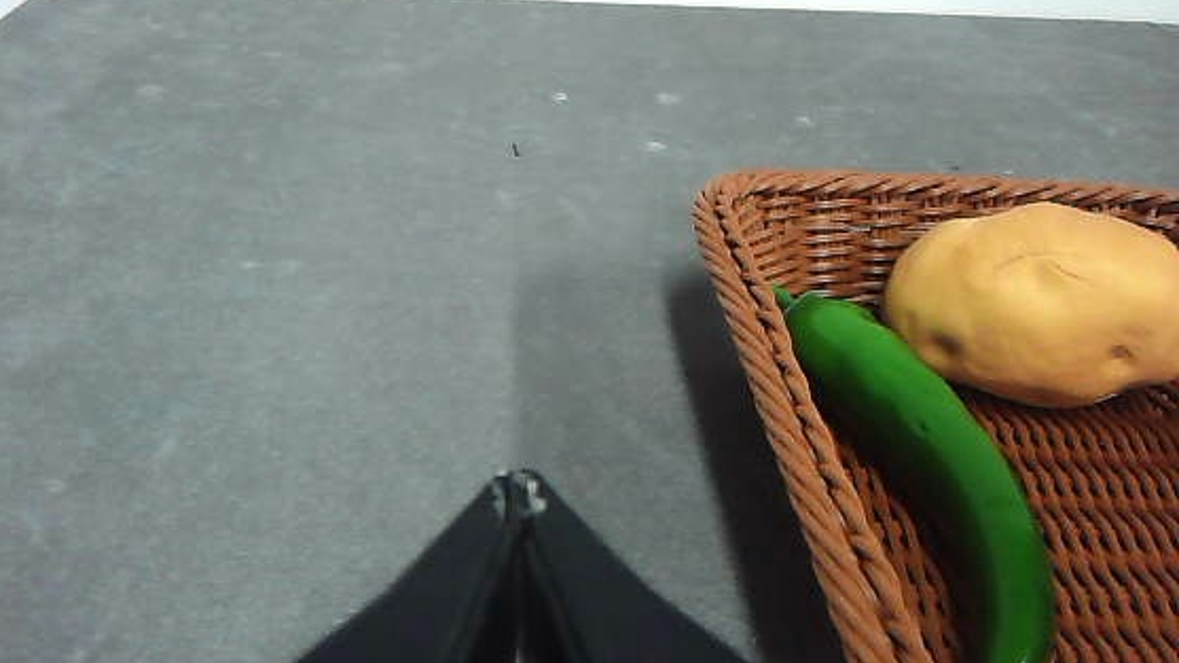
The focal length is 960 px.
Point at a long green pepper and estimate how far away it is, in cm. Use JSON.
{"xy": [898, 409], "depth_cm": 28.3}
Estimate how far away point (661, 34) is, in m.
0.696
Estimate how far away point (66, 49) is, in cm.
61.7
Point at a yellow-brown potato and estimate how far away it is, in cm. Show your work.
Position in the image: (1040, 303)
Opposite edges: (1031, 204), (1031, 403)
Apparent size = 403 − 204 = 199 px
Physical size ≈ 6.5 cm
Distance = focal length × physical size ÷ apparent size = 960 × 6.5 ÷ 199 = 31.4 cm
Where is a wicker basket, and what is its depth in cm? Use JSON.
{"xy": [1097, 467], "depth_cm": 30.2}
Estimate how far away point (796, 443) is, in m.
0.232
